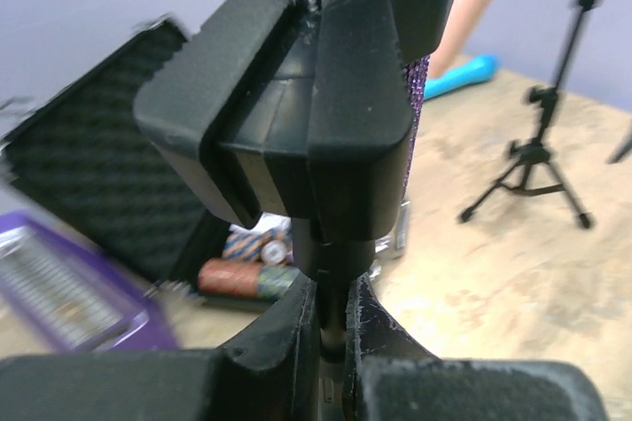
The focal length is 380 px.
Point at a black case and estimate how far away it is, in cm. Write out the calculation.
Position in the image: (75, 159)
Edges: (72, 84), (209, 258)
Size in the image = sqrt((209 - 72)**2 + (258 - 84)**2) = 221 px
Real size ~ 22.6 cm
Distance from the camera = focal length * real size / size in the image = 380 * 22.6 / 221 = 38.9 cm
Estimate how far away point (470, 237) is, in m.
0.492
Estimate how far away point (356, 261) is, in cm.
10.1
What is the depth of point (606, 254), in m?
0.461
